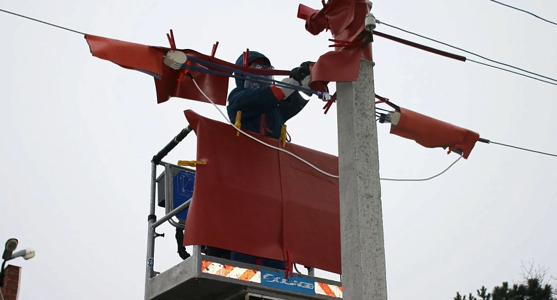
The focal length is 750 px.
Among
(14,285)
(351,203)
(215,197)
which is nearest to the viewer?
(351,203)

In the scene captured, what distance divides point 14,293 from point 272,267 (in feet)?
20.3

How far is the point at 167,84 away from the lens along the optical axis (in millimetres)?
7486

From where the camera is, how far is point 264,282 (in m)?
7.19

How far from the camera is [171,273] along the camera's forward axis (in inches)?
286

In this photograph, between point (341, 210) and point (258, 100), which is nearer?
point (341, 210)

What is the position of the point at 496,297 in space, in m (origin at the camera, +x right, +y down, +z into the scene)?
(6.91, 4.69, 23.82)

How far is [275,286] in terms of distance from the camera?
724 cm

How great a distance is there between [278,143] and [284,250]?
3.74 feet

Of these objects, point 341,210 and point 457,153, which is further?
point 457,153

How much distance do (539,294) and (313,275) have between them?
55.7ft

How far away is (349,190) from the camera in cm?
612

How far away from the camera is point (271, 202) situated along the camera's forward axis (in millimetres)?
7630

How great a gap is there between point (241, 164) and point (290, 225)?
819 mm

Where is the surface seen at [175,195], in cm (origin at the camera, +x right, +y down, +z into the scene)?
(-115, 51, 842)

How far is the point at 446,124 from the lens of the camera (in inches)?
316

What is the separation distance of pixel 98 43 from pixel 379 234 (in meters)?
2.96

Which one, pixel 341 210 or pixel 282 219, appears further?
pixel 282 219

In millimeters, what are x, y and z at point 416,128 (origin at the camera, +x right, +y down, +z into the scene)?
(1428, -223, 7766)

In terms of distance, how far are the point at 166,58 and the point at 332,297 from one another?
114 inches

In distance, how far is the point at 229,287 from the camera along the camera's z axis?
7104 mm

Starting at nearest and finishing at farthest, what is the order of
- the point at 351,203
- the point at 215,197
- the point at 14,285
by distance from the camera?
the point at 351,203, the point at 215,197, the point at 14,285

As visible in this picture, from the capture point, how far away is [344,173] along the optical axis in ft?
20.4
